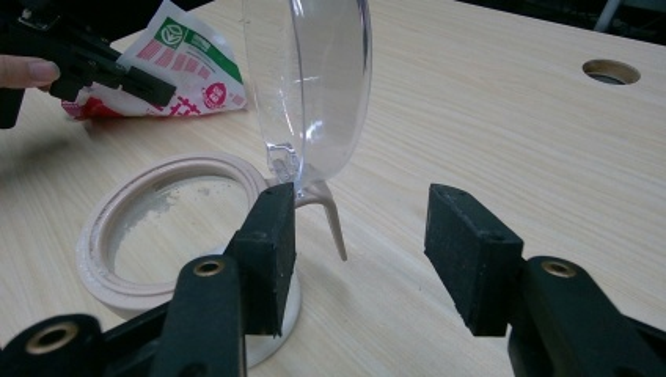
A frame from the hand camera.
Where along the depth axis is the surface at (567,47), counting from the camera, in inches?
15 in or so.
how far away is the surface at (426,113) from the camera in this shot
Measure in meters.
Approximately 0.32 m.
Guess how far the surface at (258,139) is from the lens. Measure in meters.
Around 0.32 m.
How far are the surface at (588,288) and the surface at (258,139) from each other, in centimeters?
About 29 cm apart.
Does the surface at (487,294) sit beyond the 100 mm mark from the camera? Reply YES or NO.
NO
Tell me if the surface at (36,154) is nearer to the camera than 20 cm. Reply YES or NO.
NO
